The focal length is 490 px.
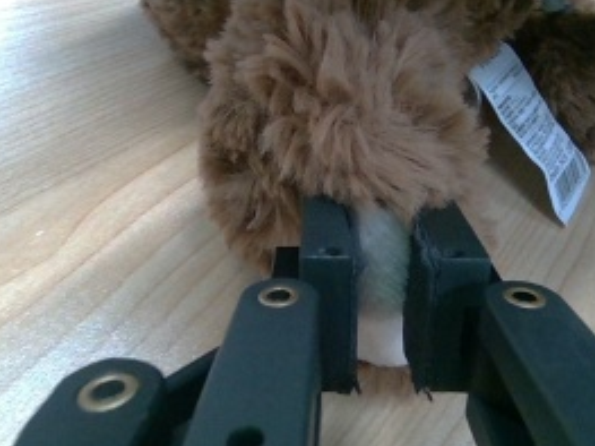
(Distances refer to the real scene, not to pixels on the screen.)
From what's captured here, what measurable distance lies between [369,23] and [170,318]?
0.282 ft

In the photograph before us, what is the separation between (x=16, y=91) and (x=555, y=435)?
0.176 metres

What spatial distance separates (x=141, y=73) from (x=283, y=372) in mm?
149

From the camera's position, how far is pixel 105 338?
12.4cm

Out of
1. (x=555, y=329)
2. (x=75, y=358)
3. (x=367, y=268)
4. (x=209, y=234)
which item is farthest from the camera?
(x=209, y=234)

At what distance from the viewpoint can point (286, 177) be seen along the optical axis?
0.331 ft

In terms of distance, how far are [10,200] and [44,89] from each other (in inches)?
1.78

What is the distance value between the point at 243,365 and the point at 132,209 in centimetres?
9.6

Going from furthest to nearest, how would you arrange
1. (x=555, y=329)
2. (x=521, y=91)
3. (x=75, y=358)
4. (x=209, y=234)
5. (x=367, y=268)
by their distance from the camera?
(x=521, y=91) > (x=209, y=234) > (x=75, y=358) > (x=367, y=268) > (x=555, y=329)

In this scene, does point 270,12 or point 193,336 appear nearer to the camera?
point 270,12

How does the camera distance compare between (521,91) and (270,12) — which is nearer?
(270,12)

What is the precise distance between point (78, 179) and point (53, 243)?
0.022 meters

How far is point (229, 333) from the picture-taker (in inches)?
2.72

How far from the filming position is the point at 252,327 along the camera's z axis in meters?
0.070

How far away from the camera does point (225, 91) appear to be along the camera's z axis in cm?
10.7

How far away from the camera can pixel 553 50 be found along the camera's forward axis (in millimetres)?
177

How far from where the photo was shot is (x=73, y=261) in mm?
134

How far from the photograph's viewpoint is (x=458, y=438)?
12.3cm

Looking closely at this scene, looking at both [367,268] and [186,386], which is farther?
[367,268]

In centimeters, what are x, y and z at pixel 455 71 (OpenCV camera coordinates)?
(3.5, -3.3, 10.5)

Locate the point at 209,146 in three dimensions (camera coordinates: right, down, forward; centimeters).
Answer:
(-2.0, -1.8, 11.5)

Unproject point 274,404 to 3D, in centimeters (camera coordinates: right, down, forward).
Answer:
(-0.2, 2.1, 5.6)

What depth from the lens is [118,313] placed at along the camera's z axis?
128mm
